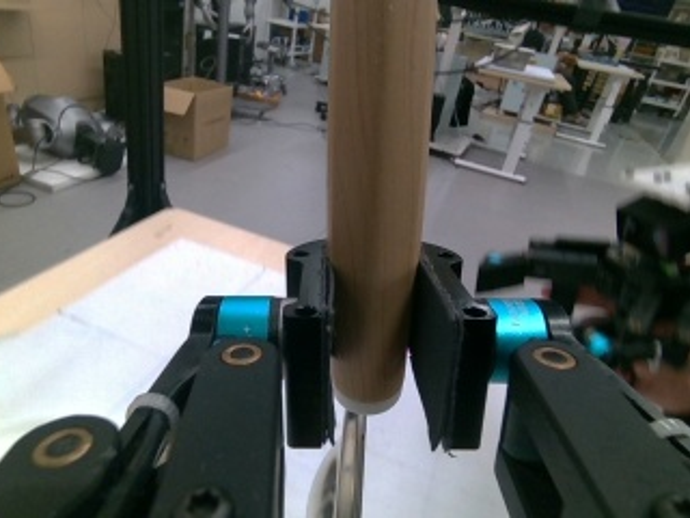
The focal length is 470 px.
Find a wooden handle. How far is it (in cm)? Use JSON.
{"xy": [382, 33], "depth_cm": 7.8}
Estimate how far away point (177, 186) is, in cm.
219.8
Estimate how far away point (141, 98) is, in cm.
123.6
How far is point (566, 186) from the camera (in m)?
3.24
